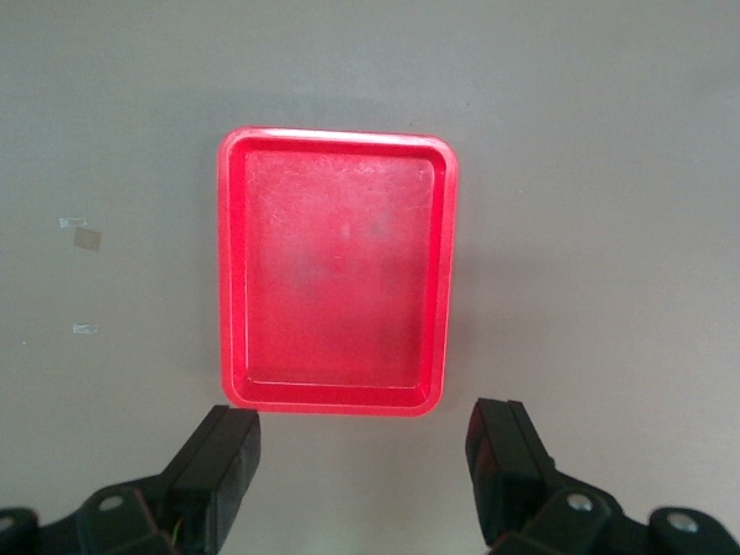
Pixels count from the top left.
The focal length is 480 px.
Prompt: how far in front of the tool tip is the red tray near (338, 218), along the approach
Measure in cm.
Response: That'd be 41.0 cm.

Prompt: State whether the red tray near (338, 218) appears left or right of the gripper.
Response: Left.

